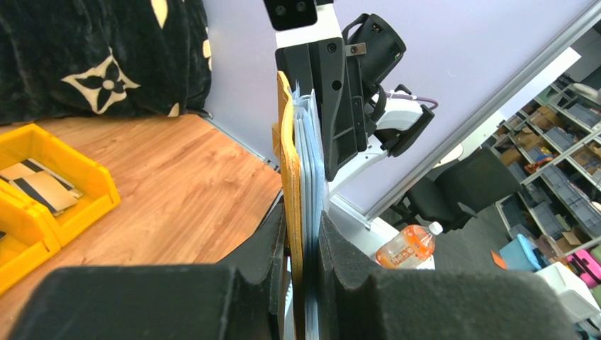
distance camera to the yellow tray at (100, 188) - 20.7 inches
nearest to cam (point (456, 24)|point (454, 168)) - Point (456, 24)
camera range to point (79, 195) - 20.9 inches
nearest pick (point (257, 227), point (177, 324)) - Point (177, 324)
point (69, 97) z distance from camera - 22.6 inches
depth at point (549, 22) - 25.8 inches
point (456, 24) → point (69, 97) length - 32.7 inches
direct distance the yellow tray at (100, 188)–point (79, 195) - 1.7 inches
